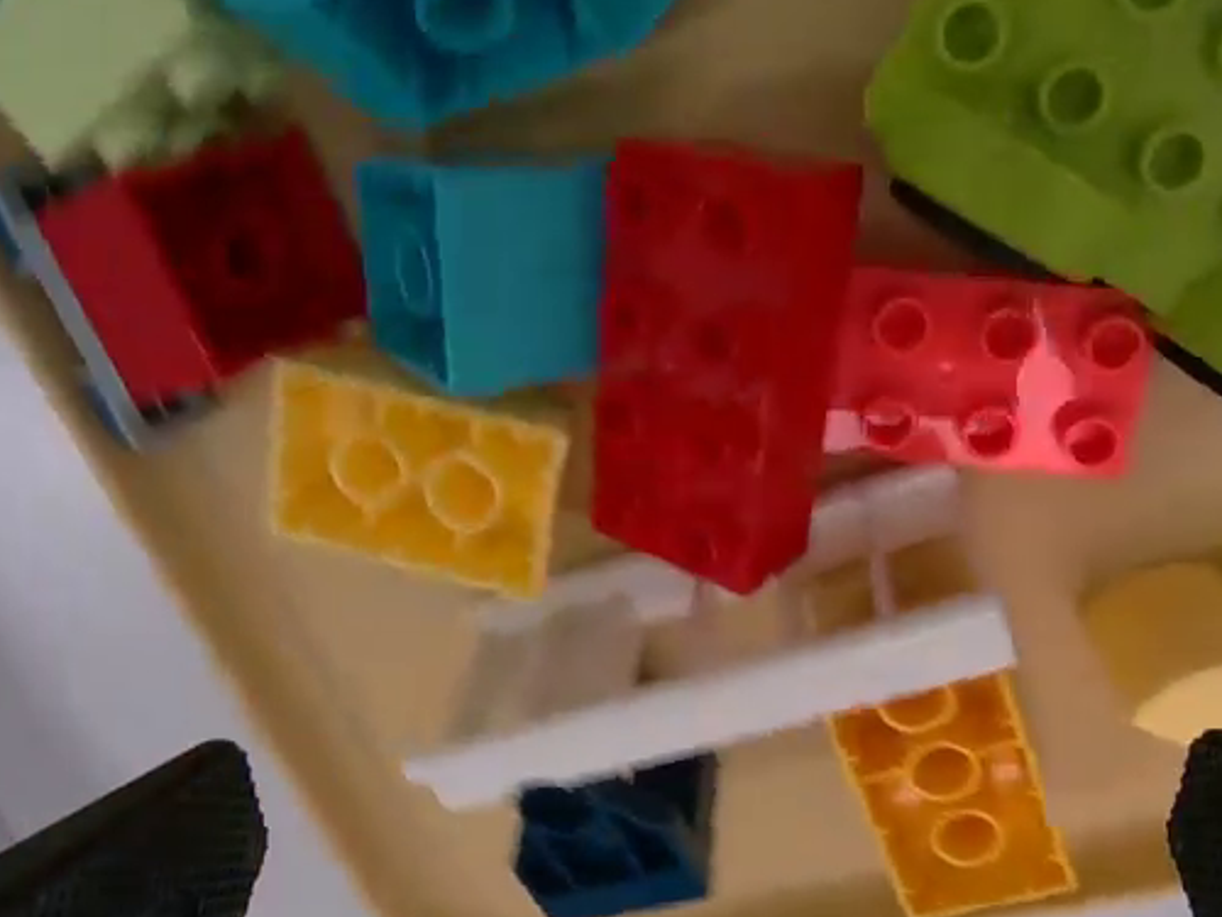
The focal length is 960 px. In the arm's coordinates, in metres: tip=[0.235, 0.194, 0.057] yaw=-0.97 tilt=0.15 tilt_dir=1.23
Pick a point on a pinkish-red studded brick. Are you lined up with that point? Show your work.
Pinkish-red studded brick: at (988, 368)
Where the gripper would land: (749, 566)
Gap right in the picture ≈ 0.036 m
Gap up in the picture ≈ 0.025 m
Picture right, in the arm's axes = (cos(yaw), sin(yaw)) = (cos(-0.97), sin(-0.97)) = (0.565, -0.825)
Picture up, in the arm's axes = (-sin(yaw), cos(yaw)) = (0.825, 0.565)
Move = gap right * picture right + gap up * picture up = 0.036 * (0.565, -0.825) + 0.025 * (0.825, 0.565) = (0.041, -0.016) m
Goal = tip + move = (0.235, 0.194) + (0.041, -0.016) = (0.276, 0.178) m
Length of the move = sqrt(0.041^2 + (-0.016)^2) = 0.044 m
Lined up (within 0.02 m)? 0.044 >= 0.02, so no
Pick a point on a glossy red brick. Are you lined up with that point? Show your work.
Glossy red brick: at (724, 363)
Where the gripper would land: (749, 566)
Gap right in the picture ≈ -0.003 m
Gap up in the picture ≈ 0.030 m
Picture right, in the arm's axes = (cos(yaw), sin(yaw)) = (cos(-0.97), sin(-0.97)) = (0.565, -0.825)
Picture up, in the arm's axes = (-sin(yaw), cos(yaw)) = (0.825, 0.565)
Move = gap right * picture right + gap up * picture up = -0.003 * (0.565, -0.825) + 0.030 * (0.825, 0.565) = (0.023, 0.019) m
Goal = tip + move = (0.235, 0.194) + (0.023, 0.019) = (0.258, 0.213) m
Length of the move = sqrt(0.023^2 + 0.019^2) = 0.030 m
Lined up (within 0.02 m)? 0.030 >= 0.02, so no
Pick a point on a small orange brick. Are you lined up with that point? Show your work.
Small orange brick: at (956, 798)
Where the gripper would land: (749, 566)
Gap right in the picture ≈ 0.036 m
Gap up in the picture ≈ -0.052 m
Picture right, in the arm's axes = (cos(yaw), sin(yaw)) = (cos(-0.97), sin(-0.97)) = (0.565, -0.825)
Picture up, in the arm's axes = (-sin(yaw), cos(yaw)) = (0.825, 0.565)
Move = gap right * picture right + gap up * picture up = 0.036 * (0.565, -0.825) + (-0.052) * (0.825, 0.565) = (-0.023, -0.059) m
Goal = tip + move = (0.235, 0.194) + (-0.023, -0.059) = (0.212, 0.135) m
Length of the move = sqrt((-0.023)^2 + (-0.059)^2) = 0.063 m
Lined up (within 0.02 m)? 0.063 >= 0.02, so no
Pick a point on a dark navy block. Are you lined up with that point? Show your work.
Dark navy block: at (617, 839)
Where the gripper would land: (749, 566)
Gap right in the picture ≈ -0.022 m
Gap up in the picture ≈ -0.053 m
Picture right, in the arm's axes = (cos(yaw), sin(yaw)) = (cos(-0.97), sin(-0.97)) = (0.565, -0.825)
Picture up, in the arm's axes = (-sin(yaw), cos(yaw)) = (0.825, 0.565)
Move = gap right * picture right + gap up * picture up = -0.022 * (0.565, -0.825) + (-0.053) * (0.825, 0.565) = (-0.056, -0.012) m
Goal = tip + move = (0.235, 0.194) + (-0.056, -0.012) = (0.179, 0.182) m
Length of the move = sqrt((-0.056)^2 + (-0.012)^2) = 0.057 m
Lined up (within 0.02 m)? 0.057 >= 0.02, so no
